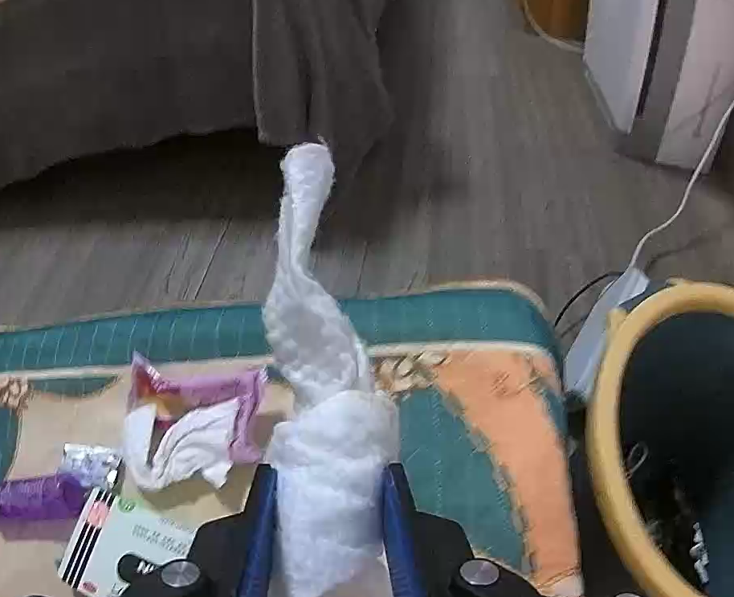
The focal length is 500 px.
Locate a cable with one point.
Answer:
[684, 200]

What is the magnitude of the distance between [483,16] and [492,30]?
0.145 meters

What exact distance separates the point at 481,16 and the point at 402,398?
1.534 metres

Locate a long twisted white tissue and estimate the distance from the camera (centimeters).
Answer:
[329, 400], 11.7 centimeters

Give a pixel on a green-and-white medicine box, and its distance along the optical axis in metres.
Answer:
[128, 545], 0.249 metres

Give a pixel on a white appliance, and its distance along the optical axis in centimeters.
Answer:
(674, 22), 63.9 centimeters

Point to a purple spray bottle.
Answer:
[32,496]

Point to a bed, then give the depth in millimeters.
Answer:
[96,38], 623 millimeters

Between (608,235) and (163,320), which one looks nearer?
(163,320)

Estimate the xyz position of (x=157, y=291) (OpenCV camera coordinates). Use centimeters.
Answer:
(-32.4, -1.7, 72.3)

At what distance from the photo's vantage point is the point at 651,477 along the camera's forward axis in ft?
1.372

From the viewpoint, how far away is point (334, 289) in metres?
0.696

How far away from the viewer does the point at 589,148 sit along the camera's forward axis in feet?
2.943

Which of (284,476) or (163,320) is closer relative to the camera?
(284,476)

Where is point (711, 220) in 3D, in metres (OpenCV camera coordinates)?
(0.650, -0.168, 0.761)

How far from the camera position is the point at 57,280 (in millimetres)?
769

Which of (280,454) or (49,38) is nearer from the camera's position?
(280,454)

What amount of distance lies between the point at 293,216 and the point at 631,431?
1.453ft

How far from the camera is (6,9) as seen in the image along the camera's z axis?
1.908ft

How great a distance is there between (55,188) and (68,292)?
0.385 meters

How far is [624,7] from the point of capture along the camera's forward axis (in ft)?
2.432

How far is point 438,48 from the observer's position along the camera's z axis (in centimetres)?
122.6

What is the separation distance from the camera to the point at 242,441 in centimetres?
28.4
